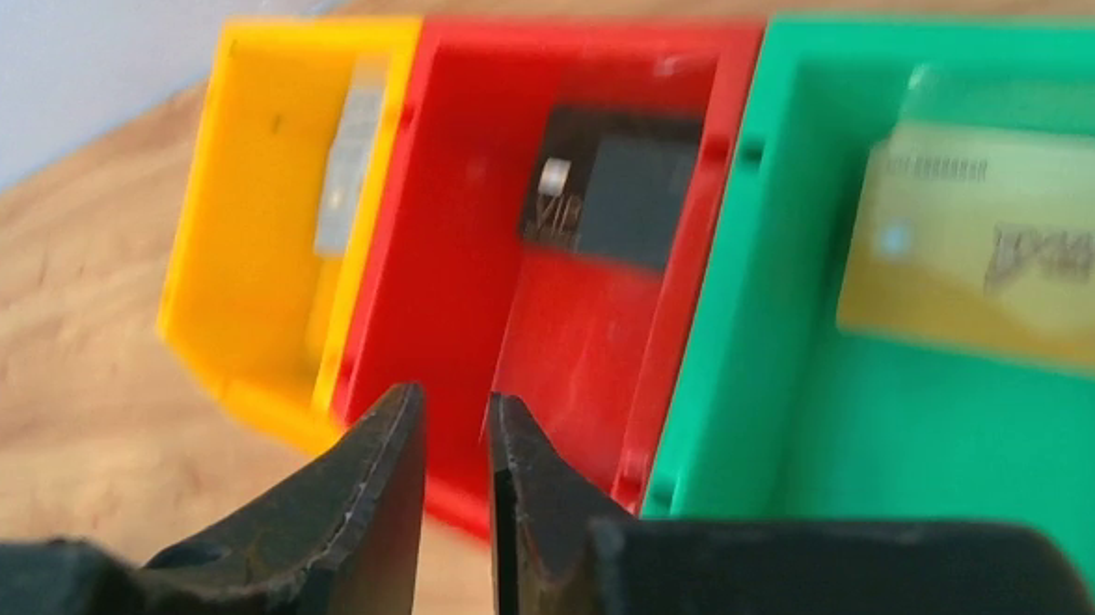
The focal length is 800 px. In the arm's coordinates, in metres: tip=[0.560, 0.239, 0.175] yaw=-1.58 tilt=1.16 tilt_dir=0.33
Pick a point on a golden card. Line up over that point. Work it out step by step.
Golden card: pixel (1066, 252)
Spot straight below the gripper: (637, 415)
Error right in the picture: about 0.095 m
Error up in the picture: about 0.040 m
Picture right, in the arm's axes = (cos(yaw), sin(yaw)) = (cos(-1.58), sin(-1.58)) = (-0.009, -1.000)
Picture up, in the arm's axes = (-sin(yaw), cos(yaw)) = (1.000, -0.009)
Move = error right * picture right + error up * picture up = 0.095 * (-0.009, -1.000) + 0.040 * (1.000, -0.009) = (0.039, -0.095) m
Goal = tip + move = (0.560, 0.239) + (0.039, -0.095) = (0.599, 0.144) m
Length of the move = sqrt(0.039^2 + (-0.095)^2) = 0.103 m
Already lined up (within 0.02 m)? 0.103 >= 0.02, so no
